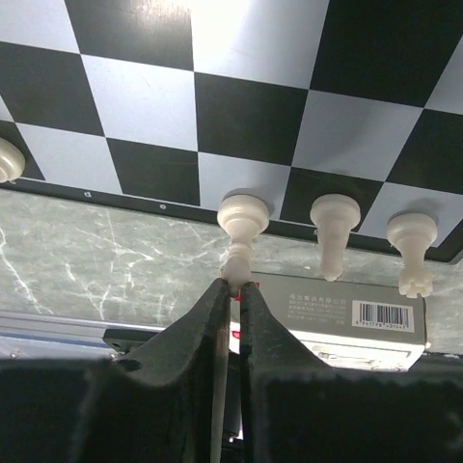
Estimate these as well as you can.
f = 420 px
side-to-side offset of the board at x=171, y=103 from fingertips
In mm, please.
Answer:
left: 18
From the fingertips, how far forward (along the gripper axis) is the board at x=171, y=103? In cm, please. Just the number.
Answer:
2.7
